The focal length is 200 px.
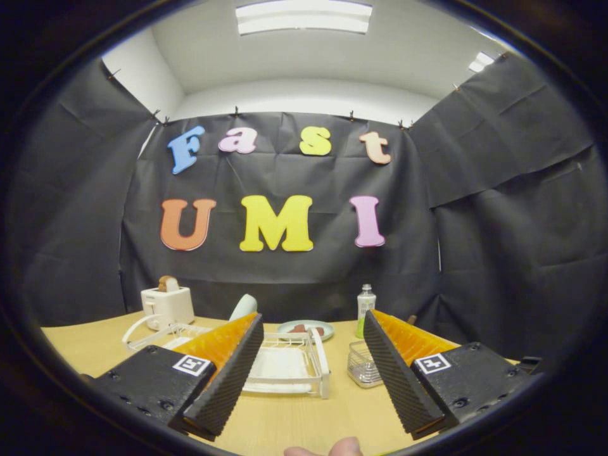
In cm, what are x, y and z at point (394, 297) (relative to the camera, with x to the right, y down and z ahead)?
(46.7, 41.4, 93.1)

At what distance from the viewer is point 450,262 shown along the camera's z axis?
87.1 cm

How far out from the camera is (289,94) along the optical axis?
4.178ft

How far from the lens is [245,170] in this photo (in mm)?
1024

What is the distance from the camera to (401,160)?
44.39 inches

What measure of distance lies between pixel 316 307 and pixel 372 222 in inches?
22.19

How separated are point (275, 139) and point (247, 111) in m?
0.410

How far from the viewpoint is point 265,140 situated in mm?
1089

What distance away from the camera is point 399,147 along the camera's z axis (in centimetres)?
115.2

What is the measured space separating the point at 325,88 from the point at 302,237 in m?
1.469

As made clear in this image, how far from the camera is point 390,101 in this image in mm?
1341

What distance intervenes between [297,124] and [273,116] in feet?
0.597

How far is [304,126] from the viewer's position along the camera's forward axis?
114.7 centimetres

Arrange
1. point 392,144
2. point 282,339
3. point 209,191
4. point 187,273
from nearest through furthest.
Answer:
point 282,339 → point 187,273 → point 209,191 → point 392,144

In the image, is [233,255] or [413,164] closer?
[233,255]

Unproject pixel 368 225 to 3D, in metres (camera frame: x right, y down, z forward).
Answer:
(0.329, -0.018, 1.013)

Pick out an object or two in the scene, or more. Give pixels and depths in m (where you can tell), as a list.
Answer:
- pale plate (243,307)
- small green-and-white bottle (365,304): 0.576 m
- white dish rack (317,361)
- wooden table (93,349)
- small wire basket (361,367)
- white toaster (167,305): 0.500 m

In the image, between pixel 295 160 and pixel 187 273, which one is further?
pixel 295 160
